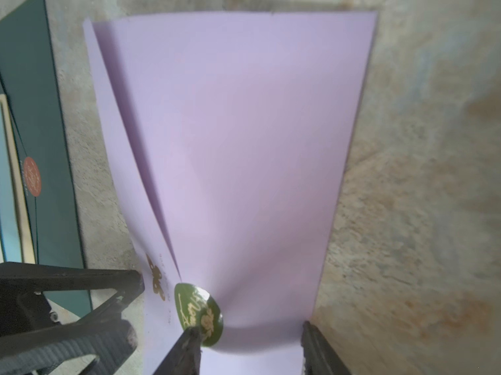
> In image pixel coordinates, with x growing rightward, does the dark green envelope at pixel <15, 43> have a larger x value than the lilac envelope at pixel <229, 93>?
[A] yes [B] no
B
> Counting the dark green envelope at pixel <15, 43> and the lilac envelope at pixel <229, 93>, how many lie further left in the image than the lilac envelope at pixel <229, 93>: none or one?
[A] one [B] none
A
